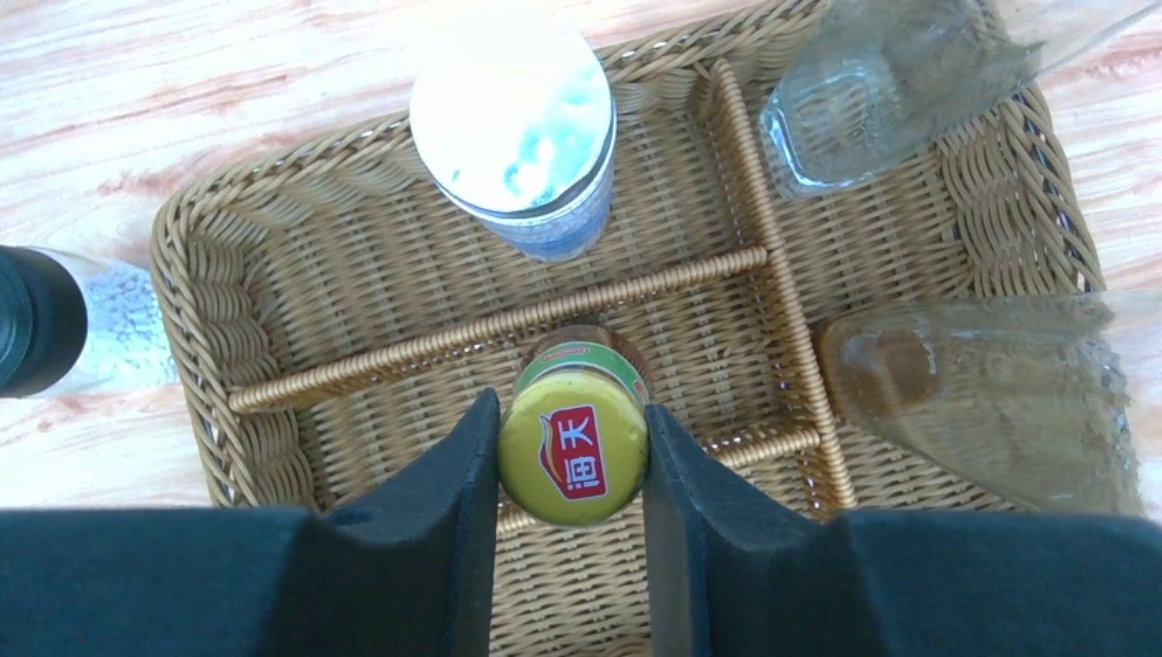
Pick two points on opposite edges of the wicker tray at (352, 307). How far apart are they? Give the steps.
True size ≈ 41.4 cm
Edge pixels: (154, 250), (1093, 261)
Size in pixels = √((1093 − 154)² + (261 − 250)²) = 939 px
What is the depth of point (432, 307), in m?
0.317
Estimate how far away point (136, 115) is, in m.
0.329
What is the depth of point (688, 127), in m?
0.310
